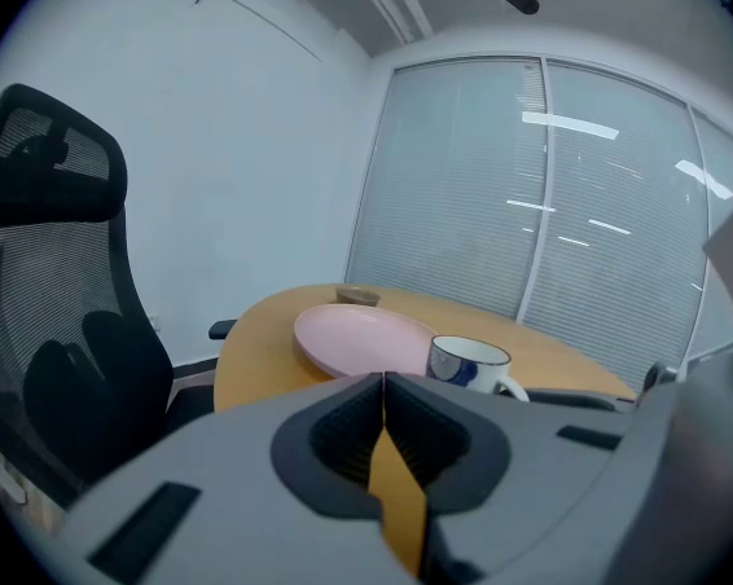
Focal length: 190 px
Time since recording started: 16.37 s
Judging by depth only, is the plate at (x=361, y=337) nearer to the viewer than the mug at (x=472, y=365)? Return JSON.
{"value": false}
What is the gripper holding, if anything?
Nothing that can be seen.
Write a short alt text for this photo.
A wrist-camera view of a gripper facing a table with a plate, a mug and a small bowl in an office.
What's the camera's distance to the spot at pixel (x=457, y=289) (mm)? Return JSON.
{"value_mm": 968}
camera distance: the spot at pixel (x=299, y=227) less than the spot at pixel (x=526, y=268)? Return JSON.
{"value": false}
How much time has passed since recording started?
16.37 s
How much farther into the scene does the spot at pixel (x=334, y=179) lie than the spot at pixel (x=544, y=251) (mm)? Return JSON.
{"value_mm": 459}
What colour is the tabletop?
The tabletop is a light wood, yellowish-brown colour.
